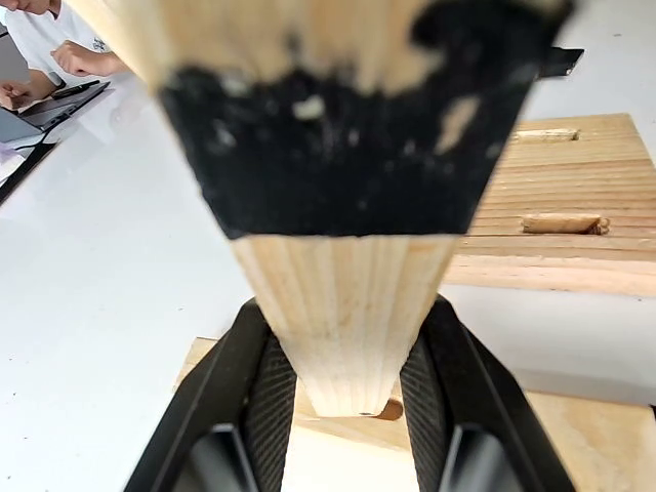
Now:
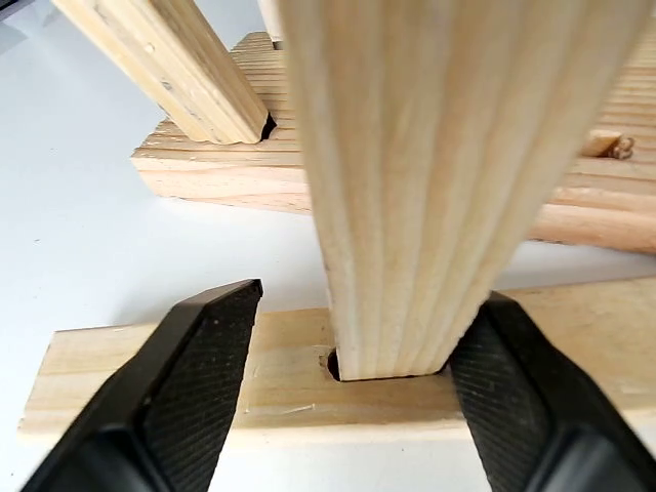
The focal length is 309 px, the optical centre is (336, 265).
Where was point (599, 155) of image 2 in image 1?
[582, 232]
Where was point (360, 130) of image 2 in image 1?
moved
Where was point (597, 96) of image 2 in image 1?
moved
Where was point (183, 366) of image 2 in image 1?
on the gripper
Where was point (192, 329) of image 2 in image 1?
on the gripper
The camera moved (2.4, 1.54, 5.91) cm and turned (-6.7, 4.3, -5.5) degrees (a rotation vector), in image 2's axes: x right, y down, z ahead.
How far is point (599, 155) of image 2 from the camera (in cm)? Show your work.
Same point in image 1: (582, 232)
Lens distortion: small
Corrected for the turn = (582, 232) rotated by (6.7, -4.3, 5.5) degrees = (553, 220)
Shift in y = 220 - 155 = 65 px
Pixels from centre = 220 - 265 = -45 px
Depth = (focal length * move down - pixels from centre * move ahead) / shift = (309 * 1.54 - (-45) * 5.91) / 65 = (475.86 - (-265.95)) / 65 = 741.81 / 65 = 11.4 cm
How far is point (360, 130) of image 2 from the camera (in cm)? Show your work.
Same point in image 1: it moved, so can't triangulate
Depth ~ 3.7 cm
